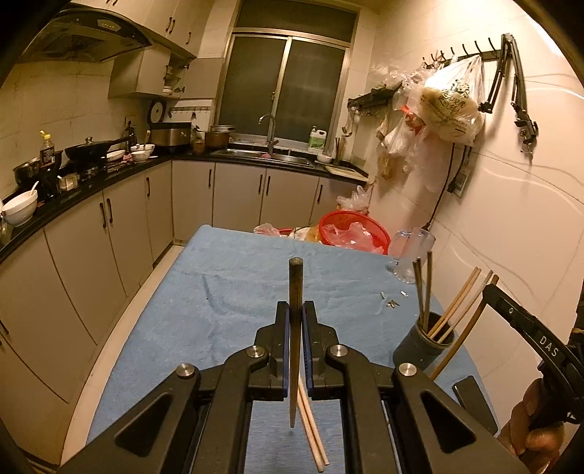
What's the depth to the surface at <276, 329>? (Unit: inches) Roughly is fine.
Roughly 4 in
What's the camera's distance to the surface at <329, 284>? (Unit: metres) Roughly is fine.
Roughly 0.52 m
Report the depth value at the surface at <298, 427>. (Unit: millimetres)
Roughly 231 mm
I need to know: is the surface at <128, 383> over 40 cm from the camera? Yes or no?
No
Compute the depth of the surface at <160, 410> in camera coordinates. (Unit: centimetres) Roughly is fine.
Roughly 5 cm
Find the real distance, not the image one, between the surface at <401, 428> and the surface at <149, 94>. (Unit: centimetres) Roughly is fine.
Roughly 199 cm
